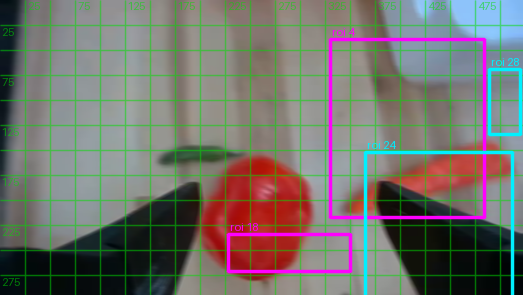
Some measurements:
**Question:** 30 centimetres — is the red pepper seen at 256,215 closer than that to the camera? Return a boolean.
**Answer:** True

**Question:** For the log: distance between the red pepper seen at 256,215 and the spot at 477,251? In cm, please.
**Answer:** 11.7 centimetres.

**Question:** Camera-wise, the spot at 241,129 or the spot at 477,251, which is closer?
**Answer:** The spot at 477,251.

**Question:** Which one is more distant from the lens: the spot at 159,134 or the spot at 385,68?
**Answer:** The spot at 385,68.

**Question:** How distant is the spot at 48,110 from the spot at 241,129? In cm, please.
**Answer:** 16.3 centimetres.

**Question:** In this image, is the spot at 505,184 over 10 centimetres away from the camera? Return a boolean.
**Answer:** True

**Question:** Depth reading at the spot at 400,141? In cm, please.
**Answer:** 24.9 centimetres.

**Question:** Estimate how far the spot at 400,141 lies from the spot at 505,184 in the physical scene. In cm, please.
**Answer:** 10.9 centimetres.

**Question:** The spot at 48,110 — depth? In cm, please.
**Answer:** 22.1 centimetres.

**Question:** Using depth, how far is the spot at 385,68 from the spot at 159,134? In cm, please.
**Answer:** 22.5 centimetres.

